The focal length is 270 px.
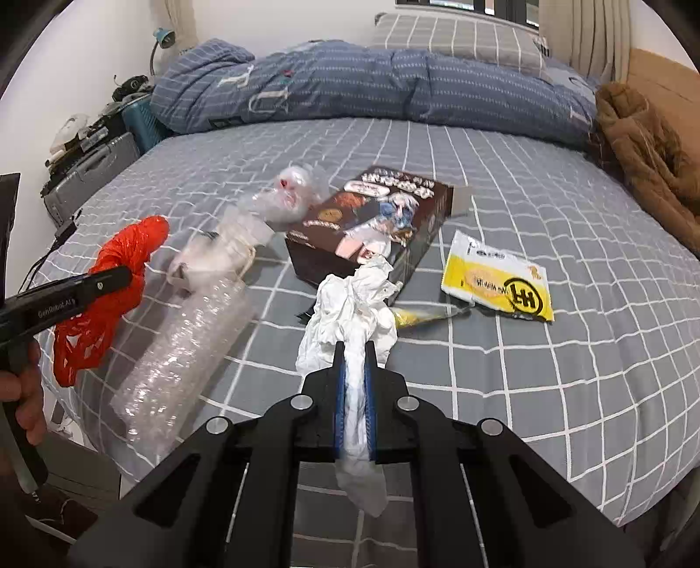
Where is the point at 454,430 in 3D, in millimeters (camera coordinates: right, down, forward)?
(26, 39, 61)

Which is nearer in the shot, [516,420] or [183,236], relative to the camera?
[516,420]

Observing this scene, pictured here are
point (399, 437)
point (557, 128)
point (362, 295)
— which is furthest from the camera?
point (557, 128)

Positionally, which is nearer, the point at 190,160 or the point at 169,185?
the point at 169,185

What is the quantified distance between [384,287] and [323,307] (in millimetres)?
34

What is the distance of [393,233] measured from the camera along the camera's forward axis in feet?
0.64

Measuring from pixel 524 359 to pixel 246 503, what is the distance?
201 mm

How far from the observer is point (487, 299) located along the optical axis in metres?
0.20

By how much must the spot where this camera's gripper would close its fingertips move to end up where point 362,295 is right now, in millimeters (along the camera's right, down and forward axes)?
(2, -31, 7)

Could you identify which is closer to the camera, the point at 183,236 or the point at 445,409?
the point at 445,409

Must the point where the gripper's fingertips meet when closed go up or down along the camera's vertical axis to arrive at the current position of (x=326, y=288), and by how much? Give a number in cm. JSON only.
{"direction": "up", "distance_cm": 3.5}

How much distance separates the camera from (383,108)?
61.3 centimetres

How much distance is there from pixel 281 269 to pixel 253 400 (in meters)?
0.13

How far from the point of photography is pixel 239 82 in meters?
0.62

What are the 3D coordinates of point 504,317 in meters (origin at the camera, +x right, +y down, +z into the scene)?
(0.123, 0.027, 0.199)

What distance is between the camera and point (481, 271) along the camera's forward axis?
0.727 feet

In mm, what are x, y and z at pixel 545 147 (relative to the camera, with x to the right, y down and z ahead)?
(538, -390, 551)

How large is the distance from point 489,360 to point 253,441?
0.17 metres

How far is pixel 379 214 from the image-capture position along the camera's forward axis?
21.2 cm

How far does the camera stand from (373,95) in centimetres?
58.1

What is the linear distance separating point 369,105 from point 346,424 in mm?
750

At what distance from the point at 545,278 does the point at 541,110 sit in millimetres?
651

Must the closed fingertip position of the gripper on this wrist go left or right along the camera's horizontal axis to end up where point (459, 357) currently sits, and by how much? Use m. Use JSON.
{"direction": "right", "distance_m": 0.072}

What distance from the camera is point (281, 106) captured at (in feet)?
2.15

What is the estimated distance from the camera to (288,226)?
11.26 inches

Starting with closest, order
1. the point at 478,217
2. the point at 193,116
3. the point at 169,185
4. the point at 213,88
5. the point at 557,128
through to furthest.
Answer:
the point at 478,217, the point at 169,185, the point at 557,128, the point at 213,88, the point at 193,116

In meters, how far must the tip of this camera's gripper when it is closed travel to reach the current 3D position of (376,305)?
0.03
